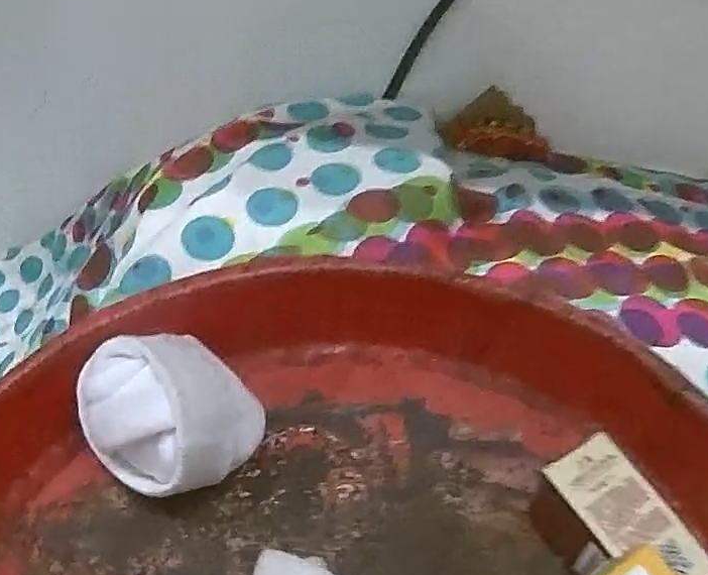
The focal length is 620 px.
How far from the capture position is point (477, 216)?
32.6cm

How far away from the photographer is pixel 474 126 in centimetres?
37.5

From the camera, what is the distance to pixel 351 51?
0.375 meters

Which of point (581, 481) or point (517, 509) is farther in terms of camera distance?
point (517, 509)

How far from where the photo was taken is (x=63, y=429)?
21.8cm

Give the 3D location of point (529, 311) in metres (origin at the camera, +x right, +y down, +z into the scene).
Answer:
(0.066, 0.007, 0.227)

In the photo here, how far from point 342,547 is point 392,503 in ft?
0.078

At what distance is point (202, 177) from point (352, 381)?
14.7 cm

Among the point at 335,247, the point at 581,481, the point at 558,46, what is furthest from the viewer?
the point at 558,46

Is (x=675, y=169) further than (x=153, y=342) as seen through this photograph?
Yes

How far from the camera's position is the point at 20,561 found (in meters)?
0.183

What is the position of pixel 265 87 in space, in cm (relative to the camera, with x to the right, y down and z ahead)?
(-5.5, -13.5, 39.8)

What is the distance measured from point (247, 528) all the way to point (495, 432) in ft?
0.325

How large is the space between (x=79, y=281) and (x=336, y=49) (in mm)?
212

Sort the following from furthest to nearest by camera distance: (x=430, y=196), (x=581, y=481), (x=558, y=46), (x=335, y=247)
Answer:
(x=558, y=46), (x=430, y=196), (x=335, y=247), (x=581, y=481)

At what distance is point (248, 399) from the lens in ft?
0.684

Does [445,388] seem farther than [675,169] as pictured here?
No

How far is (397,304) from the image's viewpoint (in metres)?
0.245

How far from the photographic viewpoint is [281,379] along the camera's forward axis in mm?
245

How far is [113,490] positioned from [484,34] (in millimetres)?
321

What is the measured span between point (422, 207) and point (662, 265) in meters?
0.132

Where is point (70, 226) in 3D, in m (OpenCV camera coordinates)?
(-0.224, -0.058, 0.465)

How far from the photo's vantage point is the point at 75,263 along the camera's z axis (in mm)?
442
